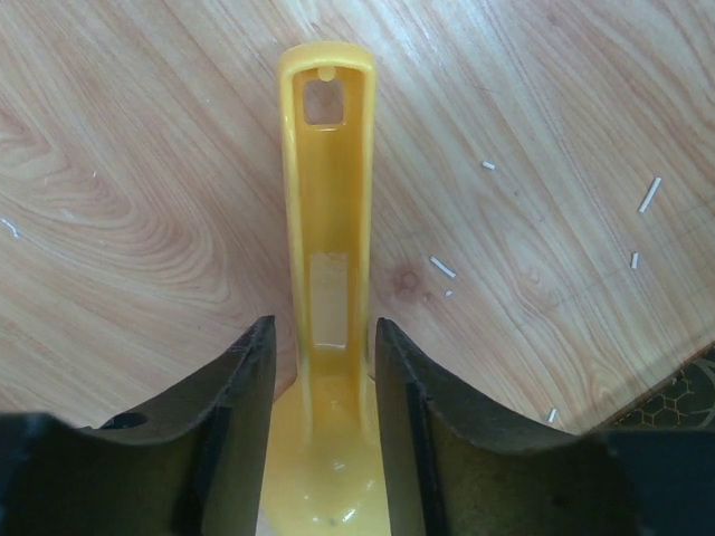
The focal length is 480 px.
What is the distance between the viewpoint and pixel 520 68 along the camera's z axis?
0.136m

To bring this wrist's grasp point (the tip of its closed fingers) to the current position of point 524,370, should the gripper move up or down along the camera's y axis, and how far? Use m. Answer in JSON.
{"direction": "down", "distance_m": 0.020}

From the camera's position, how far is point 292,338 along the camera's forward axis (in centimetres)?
17.1

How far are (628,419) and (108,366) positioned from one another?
0.200 m

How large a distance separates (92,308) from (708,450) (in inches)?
6.58

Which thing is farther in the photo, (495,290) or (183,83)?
(495,290)

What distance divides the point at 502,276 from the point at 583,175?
40 mm

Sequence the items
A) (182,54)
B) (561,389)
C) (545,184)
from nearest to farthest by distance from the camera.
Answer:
1. (182,54)
2. (545,184)
3. (561,389)

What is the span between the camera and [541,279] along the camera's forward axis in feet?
0.552

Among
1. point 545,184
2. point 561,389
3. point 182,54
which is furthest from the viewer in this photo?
point 561,389

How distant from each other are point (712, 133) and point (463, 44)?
83 millimetres

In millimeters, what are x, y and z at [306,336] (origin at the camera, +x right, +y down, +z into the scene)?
(-16, 21, 148)

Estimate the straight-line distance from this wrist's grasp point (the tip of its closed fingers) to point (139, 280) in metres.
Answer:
0.064

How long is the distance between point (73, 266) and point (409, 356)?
112 mm

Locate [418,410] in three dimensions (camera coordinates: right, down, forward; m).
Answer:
(0.011, 0.025, 0.085)

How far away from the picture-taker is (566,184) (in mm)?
153

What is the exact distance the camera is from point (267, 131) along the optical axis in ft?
0.448

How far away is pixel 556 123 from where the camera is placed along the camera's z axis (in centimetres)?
14.4

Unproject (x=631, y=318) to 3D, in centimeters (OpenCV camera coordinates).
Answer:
(9.9, 1.9, 18.0)

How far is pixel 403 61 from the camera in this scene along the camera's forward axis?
0.432 feet

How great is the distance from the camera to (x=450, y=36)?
0.427ft

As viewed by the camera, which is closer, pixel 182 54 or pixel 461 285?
pixel 182 54

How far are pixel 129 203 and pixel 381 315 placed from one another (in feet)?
0.293

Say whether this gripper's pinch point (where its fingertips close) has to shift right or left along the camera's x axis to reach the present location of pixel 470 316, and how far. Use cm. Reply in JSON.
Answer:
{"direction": "right", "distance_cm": 5.0}

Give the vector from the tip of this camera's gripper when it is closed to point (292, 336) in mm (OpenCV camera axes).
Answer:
(-13, 5, 22)

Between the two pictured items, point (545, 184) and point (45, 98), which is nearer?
point (45, 98)

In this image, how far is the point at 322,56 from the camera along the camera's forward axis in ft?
0.379
